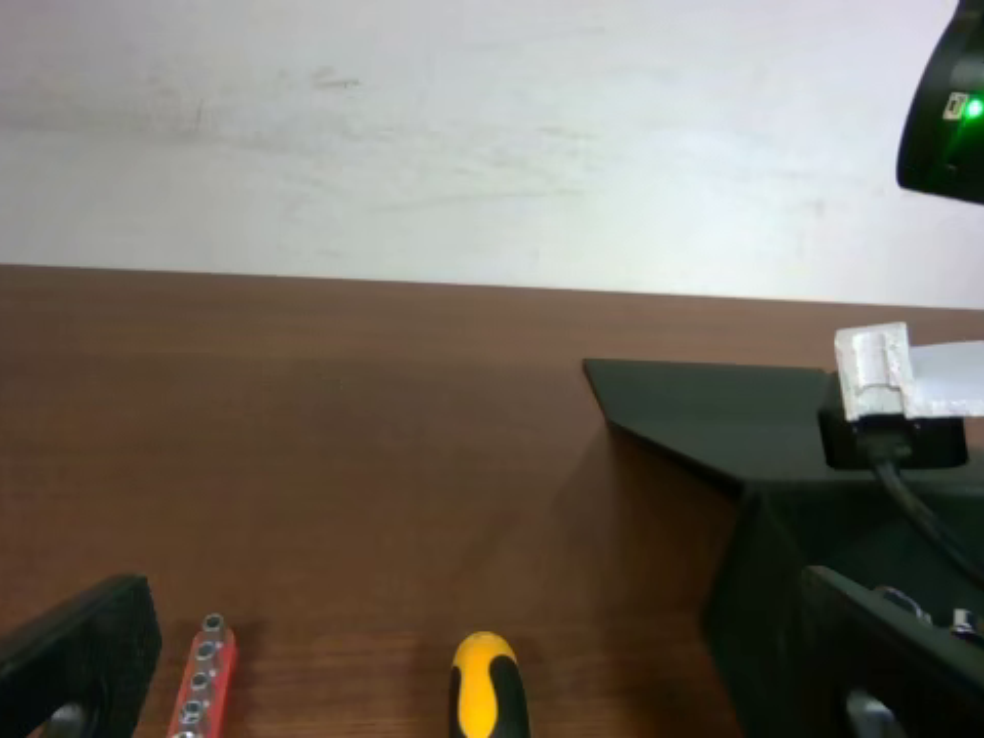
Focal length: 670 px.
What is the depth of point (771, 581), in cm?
25.7
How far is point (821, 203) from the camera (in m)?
0.64
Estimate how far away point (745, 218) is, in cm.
63.6
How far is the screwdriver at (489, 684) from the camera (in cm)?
25.2
